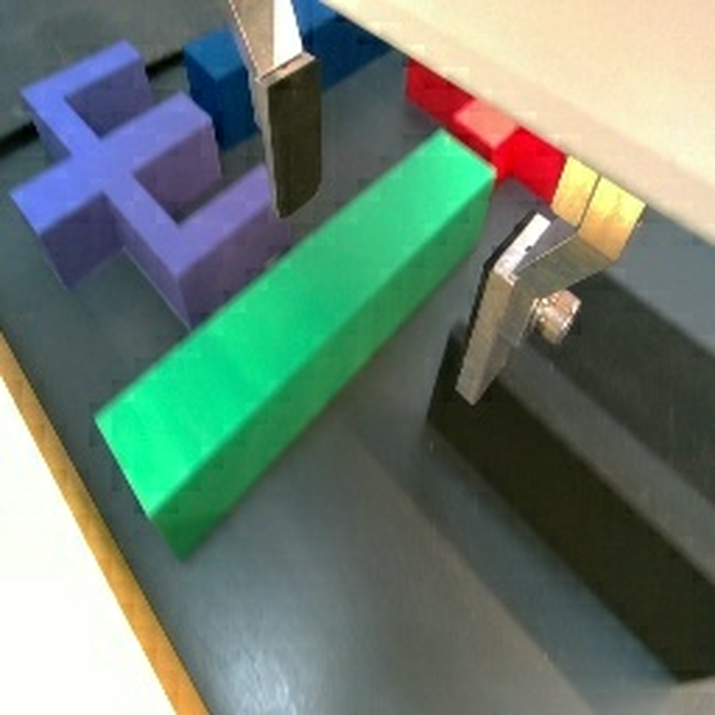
Find the distance between the green bar @ (191, 437) and the camera.
(A) 27.7 cm
(B) 15.1 cm
B
Determine the length of the green bar @ (191, 437).
(A) 9.3 cm
(B) 19.6 cm
B
Depth of the purple forked block @ (129, 166) from the viewer?
(A) 22.3 cm
(B) 9.6 cm
(C) 14.6 cm
A
